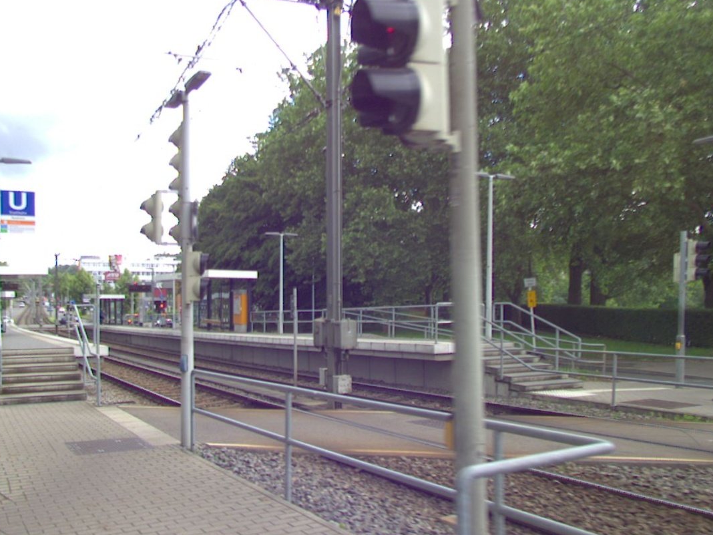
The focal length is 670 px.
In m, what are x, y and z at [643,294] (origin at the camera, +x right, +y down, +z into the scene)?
(19.51, 1.90, 48.98)

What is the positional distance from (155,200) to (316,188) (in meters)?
34.3

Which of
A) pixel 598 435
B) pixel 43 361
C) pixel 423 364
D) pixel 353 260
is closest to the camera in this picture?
pixel 598 435

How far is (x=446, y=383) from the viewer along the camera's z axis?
51.8 feet

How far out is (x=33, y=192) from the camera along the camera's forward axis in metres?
13.8

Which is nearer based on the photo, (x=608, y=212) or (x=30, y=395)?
(x=30, y=395)

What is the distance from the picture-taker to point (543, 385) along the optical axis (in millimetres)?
14011

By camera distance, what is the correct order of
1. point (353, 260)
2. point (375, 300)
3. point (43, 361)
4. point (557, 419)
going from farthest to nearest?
point (375, 300) > point (353, 260) > point (43, 361) > point (557, 419)

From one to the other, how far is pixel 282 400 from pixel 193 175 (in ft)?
22.2

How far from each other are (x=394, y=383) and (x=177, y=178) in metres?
10.9

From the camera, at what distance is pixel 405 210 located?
4712cm

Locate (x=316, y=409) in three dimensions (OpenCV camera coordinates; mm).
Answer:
(-672, 2253, 10761)

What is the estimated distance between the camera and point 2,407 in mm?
10672

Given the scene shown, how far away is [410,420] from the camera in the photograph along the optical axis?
380 inches

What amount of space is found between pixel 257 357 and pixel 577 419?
1680 cm

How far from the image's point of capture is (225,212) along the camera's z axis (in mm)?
53302

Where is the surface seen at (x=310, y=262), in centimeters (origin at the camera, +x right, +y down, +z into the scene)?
(-317, -29, 4532)

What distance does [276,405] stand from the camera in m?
11.6

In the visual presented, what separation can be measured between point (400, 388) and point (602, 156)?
10.4 meters

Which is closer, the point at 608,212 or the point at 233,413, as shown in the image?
the point at 233,413

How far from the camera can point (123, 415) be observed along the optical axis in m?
9.66

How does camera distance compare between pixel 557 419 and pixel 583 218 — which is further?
pixel 583 218

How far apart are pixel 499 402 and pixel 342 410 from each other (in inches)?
125
